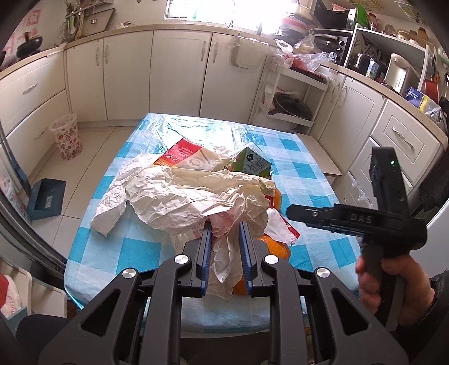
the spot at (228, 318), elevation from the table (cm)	0
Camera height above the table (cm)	22
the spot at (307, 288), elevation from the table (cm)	15
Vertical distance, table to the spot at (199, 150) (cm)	7
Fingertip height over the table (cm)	10
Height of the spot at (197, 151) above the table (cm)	7
